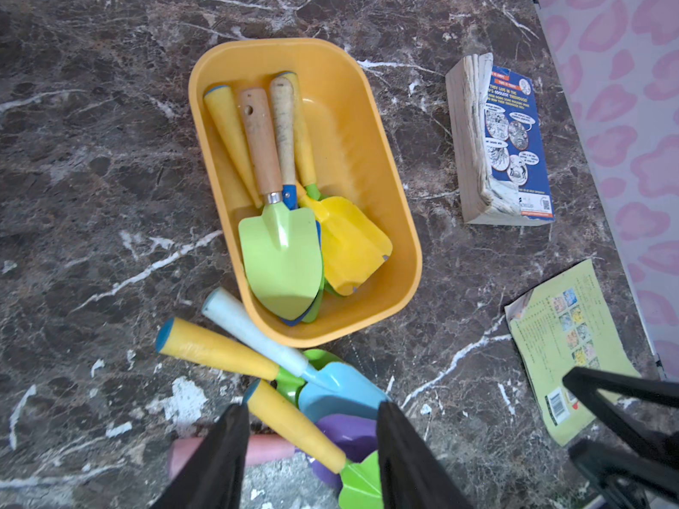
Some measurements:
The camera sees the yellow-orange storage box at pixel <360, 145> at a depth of 30.6 centimetres.
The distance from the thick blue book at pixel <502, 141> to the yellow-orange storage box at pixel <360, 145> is 20.7 centimetres.
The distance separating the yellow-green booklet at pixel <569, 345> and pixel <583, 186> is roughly 23.6 centimetres.
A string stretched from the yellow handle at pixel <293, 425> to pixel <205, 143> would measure 22.7 centimetres.
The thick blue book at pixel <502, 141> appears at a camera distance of 39.1 centimetres.
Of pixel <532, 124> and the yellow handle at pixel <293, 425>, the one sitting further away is pixel <532, 124>.
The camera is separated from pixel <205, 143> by 21.3 centimetres.
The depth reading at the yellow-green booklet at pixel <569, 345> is 41.6 centimetres.
